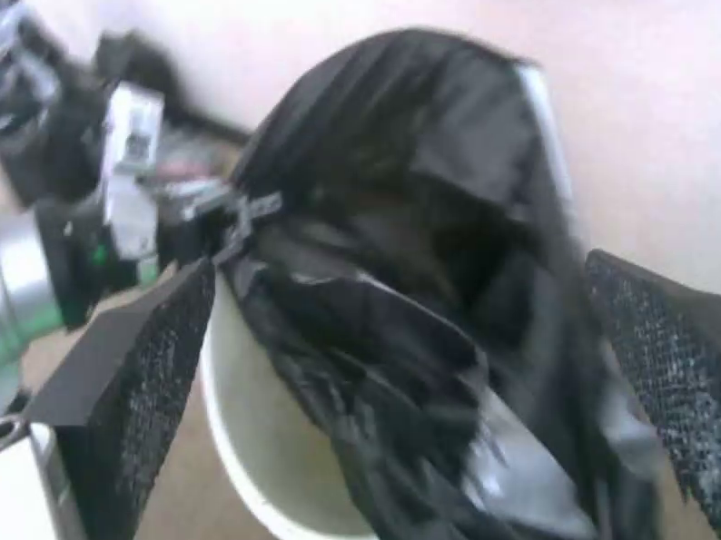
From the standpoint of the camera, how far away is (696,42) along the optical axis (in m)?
0.390

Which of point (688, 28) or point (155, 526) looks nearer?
point (688, 28)

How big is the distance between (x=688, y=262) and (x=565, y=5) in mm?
281

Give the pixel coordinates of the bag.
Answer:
(431,296)

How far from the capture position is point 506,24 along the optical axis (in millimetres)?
494

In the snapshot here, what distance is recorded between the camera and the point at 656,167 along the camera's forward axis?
1.577ft

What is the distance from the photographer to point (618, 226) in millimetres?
556

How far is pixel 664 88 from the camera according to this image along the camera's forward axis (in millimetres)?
429

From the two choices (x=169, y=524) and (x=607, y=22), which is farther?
(x=169, y=524)

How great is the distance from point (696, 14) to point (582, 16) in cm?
9.5

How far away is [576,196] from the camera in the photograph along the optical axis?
570 mm

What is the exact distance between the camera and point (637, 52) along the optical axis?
16.76 inches

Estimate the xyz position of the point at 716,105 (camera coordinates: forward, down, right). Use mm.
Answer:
(409, -117, 337)

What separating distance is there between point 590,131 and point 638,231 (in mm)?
121

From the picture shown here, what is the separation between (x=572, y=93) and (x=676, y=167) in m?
0.123

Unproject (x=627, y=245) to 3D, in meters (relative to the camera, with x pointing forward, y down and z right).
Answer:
(0.563, -0.024, 0.344)

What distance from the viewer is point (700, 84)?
1.337 feet
